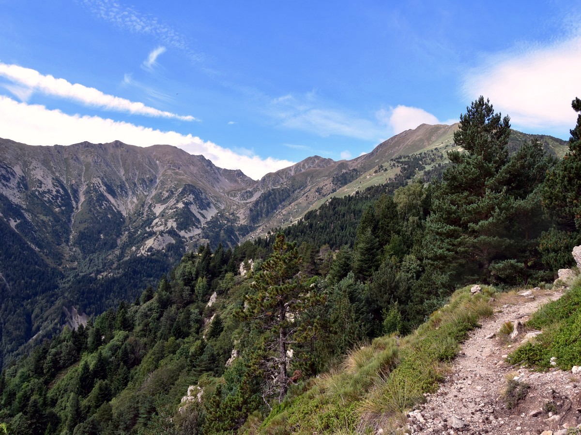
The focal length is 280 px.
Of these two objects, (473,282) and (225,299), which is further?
(225,299)

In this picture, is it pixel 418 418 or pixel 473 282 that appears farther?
pixel 473 282

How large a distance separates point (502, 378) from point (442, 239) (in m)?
15.5

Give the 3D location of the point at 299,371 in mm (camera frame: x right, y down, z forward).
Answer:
(563, 9227, 16766)

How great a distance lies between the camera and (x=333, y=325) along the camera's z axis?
20281 mm

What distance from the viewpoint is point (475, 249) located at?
19.5 m

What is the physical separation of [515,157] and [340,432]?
20964mm

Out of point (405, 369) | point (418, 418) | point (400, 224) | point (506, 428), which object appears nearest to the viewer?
point (506, 428)

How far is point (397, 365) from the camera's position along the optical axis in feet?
30.6

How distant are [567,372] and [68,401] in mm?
73257

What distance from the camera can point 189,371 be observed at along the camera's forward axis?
4291 cm

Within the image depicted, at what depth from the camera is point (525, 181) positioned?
19672 mm

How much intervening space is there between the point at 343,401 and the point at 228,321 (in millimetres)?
44413

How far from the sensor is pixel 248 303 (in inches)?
736

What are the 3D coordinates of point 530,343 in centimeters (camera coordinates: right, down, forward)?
(657, 345, 768)

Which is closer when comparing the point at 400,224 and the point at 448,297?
the point at 448,297

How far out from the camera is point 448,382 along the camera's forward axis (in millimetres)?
7750

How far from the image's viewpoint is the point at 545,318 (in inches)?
340

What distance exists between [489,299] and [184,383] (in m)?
41.1

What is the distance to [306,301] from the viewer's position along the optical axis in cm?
1792

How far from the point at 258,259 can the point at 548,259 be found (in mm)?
63424

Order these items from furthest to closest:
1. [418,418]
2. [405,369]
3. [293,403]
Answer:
[293,403]
[405,369]
[418,418]

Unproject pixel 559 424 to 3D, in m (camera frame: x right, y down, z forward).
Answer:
(4.80, 3.70, 5.01)
